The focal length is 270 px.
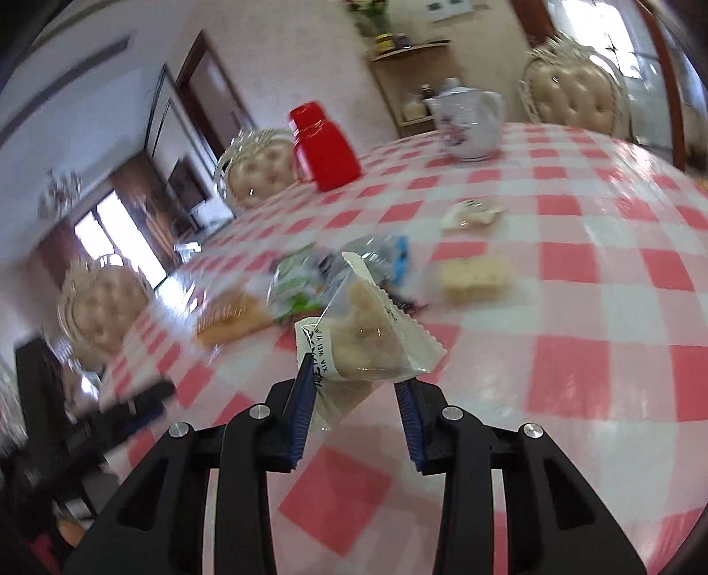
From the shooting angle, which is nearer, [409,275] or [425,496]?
[425,496]

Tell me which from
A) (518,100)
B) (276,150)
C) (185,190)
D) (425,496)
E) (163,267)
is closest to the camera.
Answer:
(425,496)

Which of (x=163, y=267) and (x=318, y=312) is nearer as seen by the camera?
(x=318, y=312)

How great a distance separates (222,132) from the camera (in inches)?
86.26

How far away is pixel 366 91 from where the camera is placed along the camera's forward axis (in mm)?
1024

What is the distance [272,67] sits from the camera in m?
1.129

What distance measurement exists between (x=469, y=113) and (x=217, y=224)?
11.776ft

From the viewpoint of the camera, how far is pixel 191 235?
12.613ft

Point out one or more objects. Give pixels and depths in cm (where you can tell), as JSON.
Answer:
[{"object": "bread pack", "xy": [230, 316], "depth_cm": 26.5}, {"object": "white teapot", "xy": [467, 126], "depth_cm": 39.3}, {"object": "table", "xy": [598, 345]}, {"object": "small white wrapper", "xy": [471, 212], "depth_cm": 27.1}, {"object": "red jug", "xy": [325, 148], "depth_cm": 58.9}, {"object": "green-and-white packet", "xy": [292, 285], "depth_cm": 24.8}]

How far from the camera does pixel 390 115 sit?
1073mm

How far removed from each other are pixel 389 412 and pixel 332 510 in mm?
72

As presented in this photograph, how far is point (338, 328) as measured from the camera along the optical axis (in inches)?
4.39

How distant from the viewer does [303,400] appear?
0.287ft

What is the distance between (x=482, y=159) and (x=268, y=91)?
152.6 cm

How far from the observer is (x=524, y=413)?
0.120 metres

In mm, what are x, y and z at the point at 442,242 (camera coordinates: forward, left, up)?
(280, -94, 56)

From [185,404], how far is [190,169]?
3604 millimetres

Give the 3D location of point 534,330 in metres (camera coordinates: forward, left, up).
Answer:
(0.156, -0.122, -0.025)
